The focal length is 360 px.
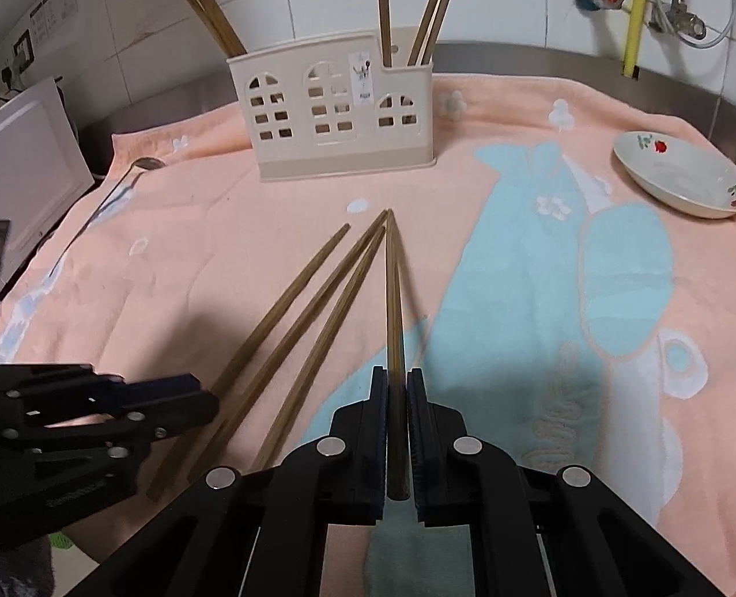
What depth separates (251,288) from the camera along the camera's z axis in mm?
246

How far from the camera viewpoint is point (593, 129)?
1.155ft

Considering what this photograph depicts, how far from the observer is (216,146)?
1.438 ft

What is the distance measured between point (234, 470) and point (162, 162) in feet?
1.695

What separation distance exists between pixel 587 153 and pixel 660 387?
30.6 centimetres

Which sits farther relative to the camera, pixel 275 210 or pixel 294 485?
pixel 275 210

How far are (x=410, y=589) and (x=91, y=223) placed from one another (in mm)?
511

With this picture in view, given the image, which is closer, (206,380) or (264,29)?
(206,380)

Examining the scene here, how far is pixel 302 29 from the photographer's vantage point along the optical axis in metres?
0.363

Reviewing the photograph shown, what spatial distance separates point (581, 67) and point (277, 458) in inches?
20.07

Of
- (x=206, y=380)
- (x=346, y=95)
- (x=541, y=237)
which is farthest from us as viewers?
(x=346, y=95)

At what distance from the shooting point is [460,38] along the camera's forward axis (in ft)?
1.139

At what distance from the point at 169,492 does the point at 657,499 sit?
0.250 m

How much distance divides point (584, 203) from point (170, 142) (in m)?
0.578

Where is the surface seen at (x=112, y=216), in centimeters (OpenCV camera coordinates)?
(-33.2, -10.2, 36.2)

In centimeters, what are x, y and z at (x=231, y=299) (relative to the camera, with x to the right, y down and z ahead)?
(-9.8, 0.1, 24.2)

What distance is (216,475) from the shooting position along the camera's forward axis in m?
0.067

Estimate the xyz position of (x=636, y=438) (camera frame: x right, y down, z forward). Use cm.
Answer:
(13.6, 7.4, 13.2)

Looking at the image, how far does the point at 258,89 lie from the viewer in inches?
11.18

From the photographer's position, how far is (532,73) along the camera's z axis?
1.121 feet

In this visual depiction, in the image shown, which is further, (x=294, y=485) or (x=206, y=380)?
(x=206, y=380)

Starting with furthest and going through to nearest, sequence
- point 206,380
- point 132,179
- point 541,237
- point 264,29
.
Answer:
point 132,179 > point 264,29 > point 541,237 > point 206,380

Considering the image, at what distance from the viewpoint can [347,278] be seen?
240 millimetres
